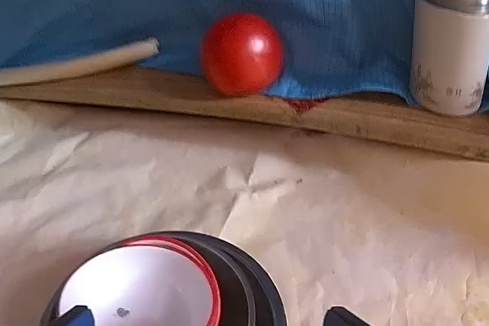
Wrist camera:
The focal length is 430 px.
Q: How wide does the hand have to open to take the red tomato, in centimetres?
A: roughly 6.8cm
Q: Tell me how far into the scene the red tomato sits, measured from the camera. In centimetres, please.
A: roughly 32.2cm
Q: How far is the red tomato @ <239, 50> away from the pale rolling pin @ <134, 53>, in centimetres?
A: roughly 14.7cm
